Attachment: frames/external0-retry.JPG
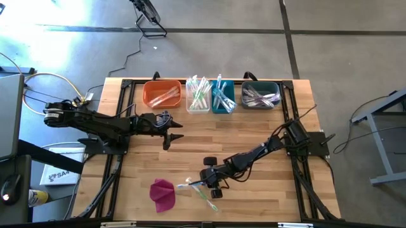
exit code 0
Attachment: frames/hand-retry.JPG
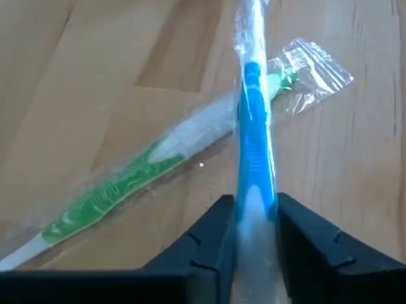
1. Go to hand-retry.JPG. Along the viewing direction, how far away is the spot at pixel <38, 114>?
It's roughly 140 mm from the lens.
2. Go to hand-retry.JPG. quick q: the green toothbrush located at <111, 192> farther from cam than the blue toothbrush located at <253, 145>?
yes
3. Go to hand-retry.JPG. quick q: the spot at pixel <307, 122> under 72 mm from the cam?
no
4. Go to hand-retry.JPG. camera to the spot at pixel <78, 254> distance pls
It's roughly 114 mm from the lens.
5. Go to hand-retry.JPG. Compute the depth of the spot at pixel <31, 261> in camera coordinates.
Around 116 mm.
